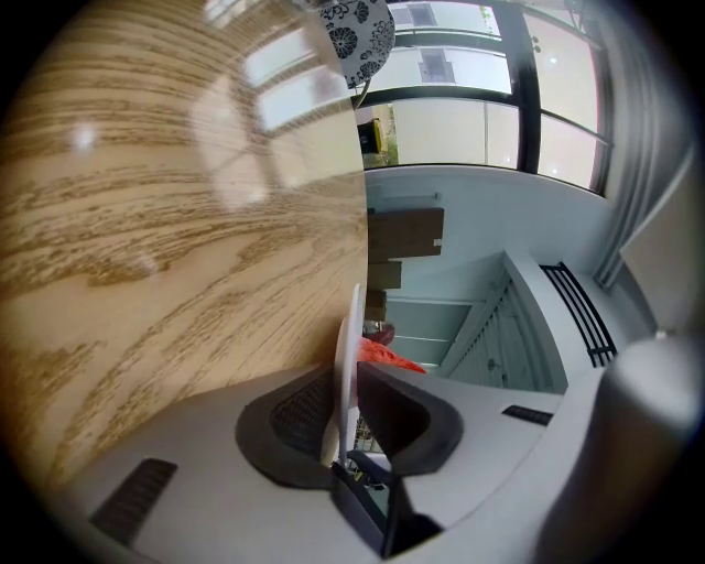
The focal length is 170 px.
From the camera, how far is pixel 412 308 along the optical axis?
10.320ft

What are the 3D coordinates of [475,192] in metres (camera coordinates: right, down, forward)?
(1.538, -1.101, 1.596)

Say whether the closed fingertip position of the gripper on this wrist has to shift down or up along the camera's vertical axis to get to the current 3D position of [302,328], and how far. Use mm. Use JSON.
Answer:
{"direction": "up", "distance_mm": 26}

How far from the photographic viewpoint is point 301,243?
0.300 feet

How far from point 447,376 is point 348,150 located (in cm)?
546.4

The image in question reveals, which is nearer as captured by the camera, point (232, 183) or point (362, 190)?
point (232, 183)

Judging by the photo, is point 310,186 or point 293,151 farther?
point 310,186

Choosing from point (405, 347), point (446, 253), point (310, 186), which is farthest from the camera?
point (405, 347)

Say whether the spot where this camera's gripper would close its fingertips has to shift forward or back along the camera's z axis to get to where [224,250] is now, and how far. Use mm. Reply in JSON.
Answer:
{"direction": "back", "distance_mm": 62}

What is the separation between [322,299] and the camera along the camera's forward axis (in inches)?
4.63

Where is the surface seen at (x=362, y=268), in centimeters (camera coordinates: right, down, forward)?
(1.9, -1.9, 22.9)

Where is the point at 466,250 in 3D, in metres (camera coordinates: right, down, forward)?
(1.673, -0.452, 2.067)

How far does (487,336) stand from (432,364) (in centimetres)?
223.2

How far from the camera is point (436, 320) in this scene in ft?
10.349

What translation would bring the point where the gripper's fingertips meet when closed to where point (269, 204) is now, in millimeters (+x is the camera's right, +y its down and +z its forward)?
(-43, -88, -44)

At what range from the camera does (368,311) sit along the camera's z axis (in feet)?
9.753

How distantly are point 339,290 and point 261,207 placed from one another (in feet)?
0.326

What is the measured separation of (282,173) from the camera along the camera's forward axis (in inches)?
2.79

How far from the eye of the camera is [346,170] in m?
0.157

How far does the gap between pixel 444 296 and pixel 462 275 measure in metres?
0.536

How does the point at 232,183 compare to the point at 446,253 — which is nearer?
the point at 232,183

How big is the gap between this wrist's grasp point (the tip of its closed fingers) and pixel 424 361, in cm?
518.4

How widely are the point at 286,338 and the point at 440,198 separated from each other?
232.1 centimetres

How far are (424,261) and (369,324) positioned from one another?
1.957 meters

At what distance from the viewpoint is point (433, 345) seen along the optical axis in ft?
12.123

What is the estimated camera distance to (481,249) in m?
1.973

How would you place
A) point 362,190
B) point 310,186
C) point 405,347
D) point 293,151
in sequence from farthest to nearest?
point 405,347 → point 362,190 → point 310,186 → point 293,151
